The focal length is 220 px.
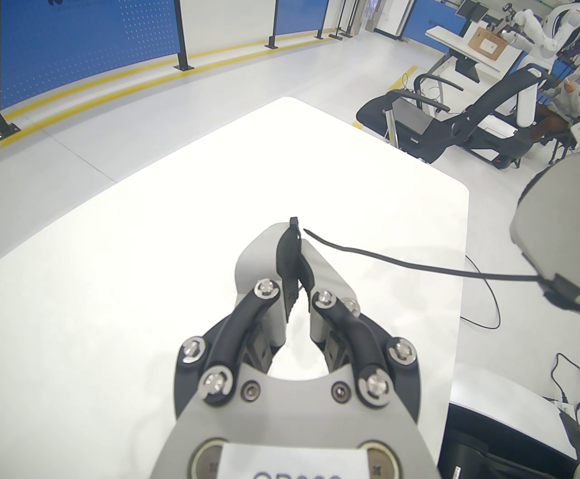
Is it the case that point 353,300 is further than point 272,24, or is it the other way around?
point 272,24

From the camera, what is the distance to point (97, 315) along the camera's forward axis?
245mm

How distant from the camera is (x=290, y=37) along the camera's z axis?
2.940 metres

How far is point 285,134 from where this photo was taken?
0.535 m

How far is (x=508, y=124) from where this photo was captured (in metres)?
1.845

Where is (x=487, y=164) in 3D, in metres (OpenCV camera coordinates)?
(1.868, -0.725, 2.003)

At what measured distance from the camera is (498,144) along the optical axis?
182.8cm

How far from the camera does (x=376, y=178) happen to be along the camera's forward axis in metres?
0.503

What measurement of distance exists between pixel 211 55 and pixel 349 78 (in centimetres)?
158.2

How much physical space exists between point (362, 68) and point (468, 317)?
10.628ft

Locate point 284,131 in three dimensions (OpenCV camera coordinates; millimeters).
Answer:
(-26, -272, 541)

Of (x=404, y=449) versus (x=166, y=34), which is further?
(x=166, y=34)

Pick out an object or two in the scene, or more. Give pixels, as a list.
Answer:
- black zip tie (407, 264)

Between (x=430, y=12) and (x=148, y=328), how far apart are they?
6.392m

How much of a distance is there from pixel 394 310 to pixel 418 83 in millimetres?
1341

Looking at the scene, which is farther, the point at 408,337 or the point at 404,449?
the point at 408,337

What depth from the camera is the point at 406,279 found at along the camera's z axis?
1.177 feet

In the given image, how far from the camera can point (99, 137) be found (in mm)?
1307
